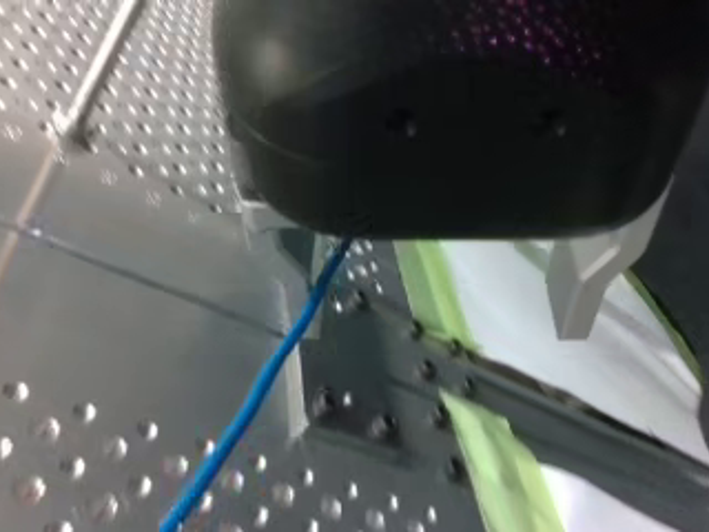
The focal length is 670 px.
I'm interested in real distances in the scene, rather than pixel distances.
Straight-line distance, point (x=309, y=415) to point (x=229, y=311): 5.8cm.
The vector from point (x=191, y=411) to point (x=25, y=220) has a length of 9.3cm.
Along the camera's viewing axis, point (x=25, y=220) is 25.3cm out.
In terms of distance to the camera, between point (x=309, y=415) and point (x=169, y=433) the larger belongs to point (x=309, y=415).
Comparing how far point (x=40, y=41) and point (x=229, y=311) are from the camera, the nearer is point (x=229, y=311).
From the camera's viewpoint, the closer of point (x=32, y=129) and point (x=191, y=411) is point (x=191, y=411).
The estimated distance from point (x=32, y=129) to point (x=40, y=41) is 8.0cm.
